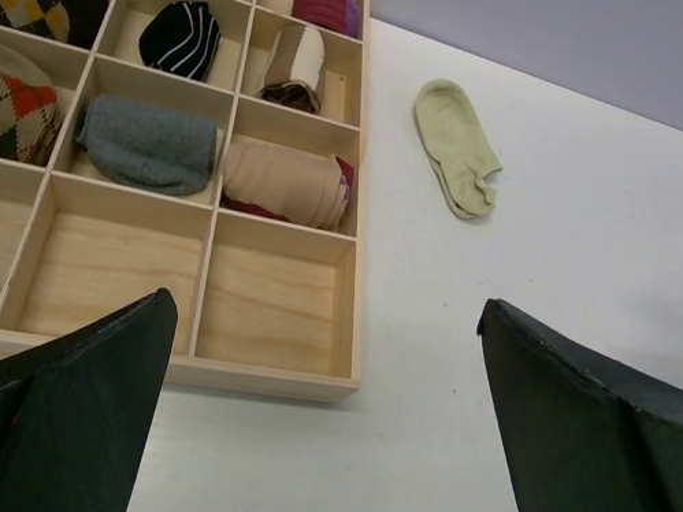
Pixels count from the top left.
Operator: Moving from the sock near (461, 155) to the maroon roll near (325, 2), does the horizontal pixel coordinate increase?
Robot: no
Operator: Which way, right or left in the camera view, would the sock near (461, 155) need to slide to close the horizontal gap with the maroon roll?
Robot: left
